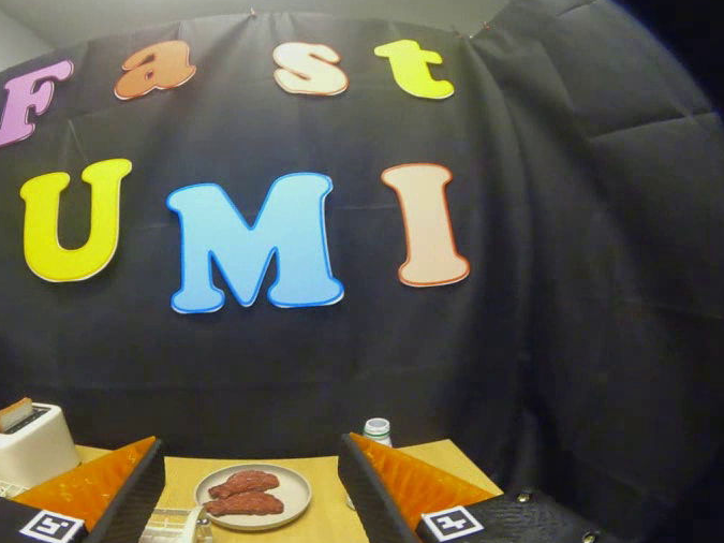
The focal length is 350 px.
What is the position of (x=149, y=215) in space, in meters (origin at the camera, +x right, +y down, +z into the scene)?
(-0.417, -0.142, 0.608)

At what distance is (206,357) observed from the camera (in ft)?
2.023

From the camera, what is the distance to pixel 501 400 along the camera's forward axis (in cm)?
77.5

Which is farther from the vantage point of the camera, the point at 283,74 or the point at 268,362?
the point at 283,74

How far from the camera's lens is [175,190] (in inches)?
24.63

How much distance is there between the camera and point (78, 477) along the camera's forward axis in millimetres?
69

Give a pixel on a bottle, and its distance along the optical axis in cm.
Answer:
(375, 430), 44.5 cm

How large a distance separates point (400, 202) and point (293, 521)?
2.324ft

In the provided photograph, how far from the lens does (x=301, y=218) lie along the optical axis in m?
0.682

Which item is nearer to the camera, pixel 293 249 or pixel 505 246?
pixel 293 249

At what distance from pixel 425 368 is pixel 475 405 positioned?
7.43 inches

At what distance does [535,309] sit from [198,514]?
831mm

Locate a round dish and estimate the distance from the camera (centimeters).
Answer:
(294, 498), 46.2 centimeters

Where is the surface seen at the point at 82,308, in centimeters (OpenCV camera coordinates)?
(-56.6, 7.9, 55.0)

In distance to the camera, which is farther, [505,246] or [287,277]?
[505,246]

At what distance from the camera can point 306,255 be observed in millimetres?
678

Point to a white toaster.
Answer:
(23,446)

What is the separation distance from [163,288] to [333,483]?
549 millimetres

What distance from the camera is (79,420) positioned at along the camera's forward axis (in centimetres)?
51.9

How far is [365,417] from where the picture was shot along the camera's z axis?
68.6cm
